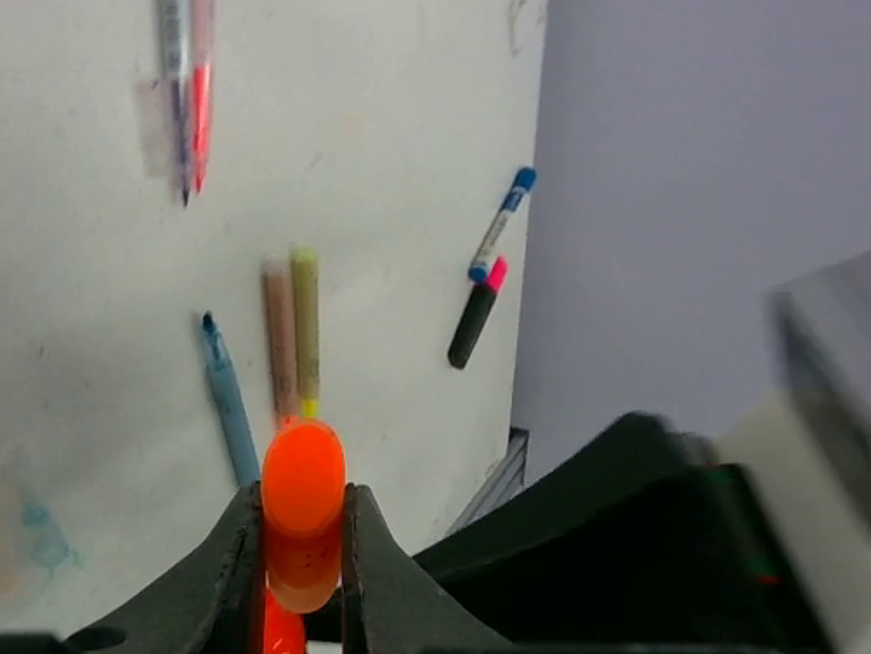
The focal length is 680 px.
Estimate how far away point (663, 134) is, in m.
0.636
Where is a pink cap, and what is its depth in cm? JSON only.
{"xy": [497, 274], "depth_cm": 58.0}
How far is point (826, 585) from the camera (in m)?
0.138
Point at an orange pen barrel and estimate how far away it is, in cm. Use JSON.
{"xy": [304, 460], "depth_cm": 13.2}
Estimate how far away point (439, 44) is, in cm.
43.4
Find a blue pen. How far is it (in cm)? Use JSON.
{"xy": [524, 179], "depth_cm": 61.8}
